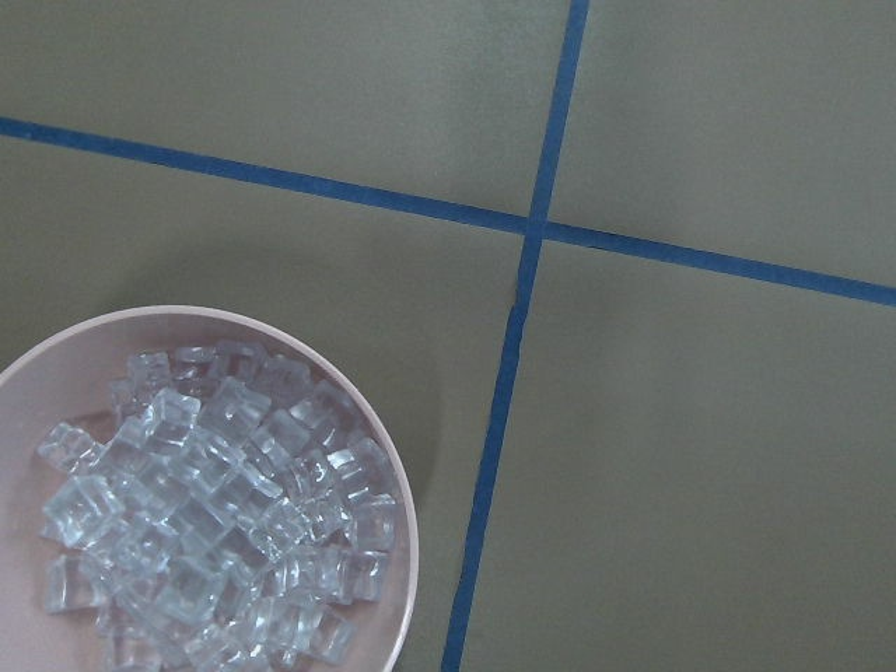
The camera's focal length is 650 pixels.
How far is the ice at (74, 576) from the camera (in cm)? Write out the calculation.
Actual span ≈ 2.5 cm
Endpoints: (74, 556), (74, 609)
Span in the image = 609 - 556 = 53 px
Distance from the camera = focal length × actual span / span in the image = 650 × 2.5 / 53 = 30.7 cm
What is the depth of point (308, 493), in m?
0.300
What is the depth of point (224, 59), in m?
0.362
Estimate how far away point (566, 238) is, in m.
0.358
